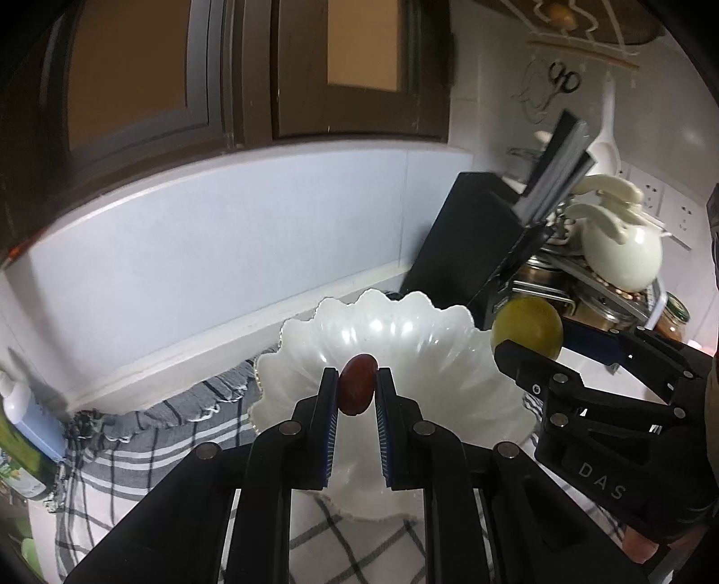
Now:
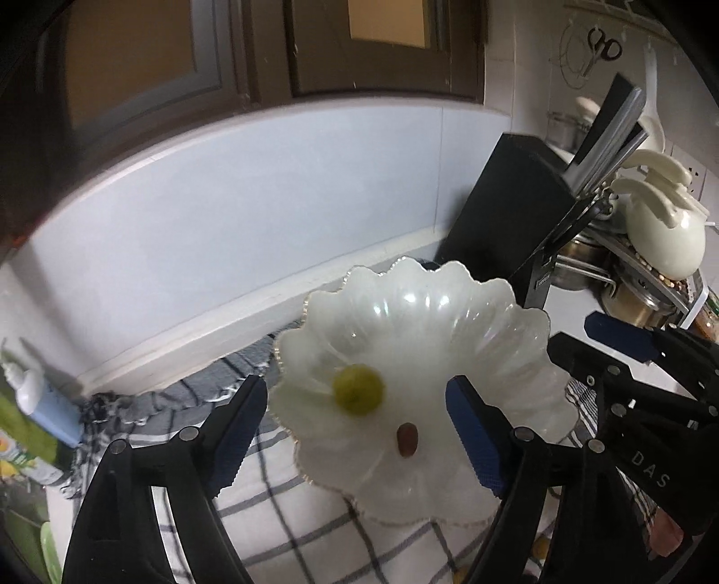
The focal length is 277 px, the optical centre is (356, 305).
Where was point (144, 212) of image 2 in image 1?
[137, 239]
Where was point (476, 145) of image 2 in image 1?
[438, 183]
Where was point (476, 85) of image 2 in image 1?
[441, 125]
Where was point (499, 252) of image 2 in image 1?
[457, 281]
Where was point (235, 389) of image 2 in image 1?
[215, 409]
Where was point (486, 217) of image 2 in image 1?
[445, 250]
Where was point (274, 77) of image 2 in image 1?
[257, 120]
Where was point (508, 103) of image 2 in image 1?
[471, 141]
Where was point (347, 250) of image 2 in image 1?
[318, 283]
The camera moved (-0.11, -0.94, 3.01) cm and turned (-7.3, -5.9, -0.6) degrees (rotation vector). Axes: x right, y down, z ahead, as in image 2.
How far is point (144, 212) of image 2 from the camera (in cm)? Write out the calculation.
Match in image 1: (137, 239)
Lens distortion: too large to triangulate
Depth ≈ 18.6 cm
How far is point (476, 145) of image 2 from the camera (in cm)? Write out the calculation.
Match in image 1: (438, 183)
Lens distortion: too large to triangulate
Depth ≈ 34.2 cm
